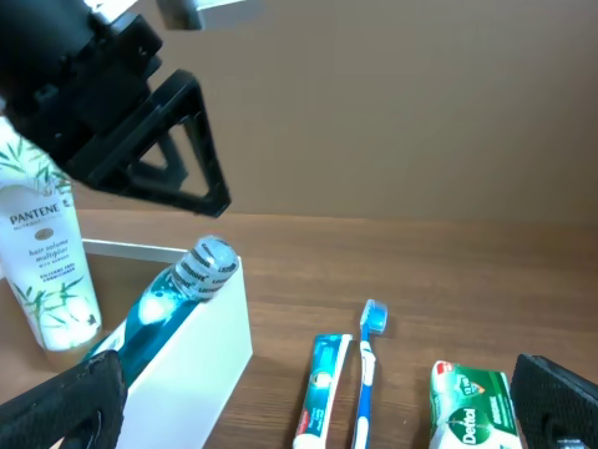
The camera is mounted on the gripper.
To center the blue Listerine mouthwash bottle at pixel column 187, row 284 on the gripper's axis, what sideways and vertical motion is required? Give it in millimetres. Left by 89 mm and down by 68 mm
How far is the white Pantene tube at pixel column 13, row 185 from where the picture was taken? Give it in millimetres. ~283 mm
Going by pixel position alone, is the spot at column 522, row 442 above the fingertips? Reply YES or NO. NO
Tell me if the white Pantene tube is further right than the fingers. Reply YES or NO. NO
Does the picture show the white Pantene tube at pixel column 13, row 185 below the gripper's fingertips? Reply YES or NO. NO
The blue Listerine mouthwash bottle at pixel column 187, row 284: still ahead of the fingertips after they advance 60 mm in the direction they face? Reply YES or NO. YES
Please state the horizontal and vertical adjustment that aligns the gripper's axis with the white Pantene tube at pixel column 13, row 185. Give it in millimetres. Left by 224 mm and down by 22 mm
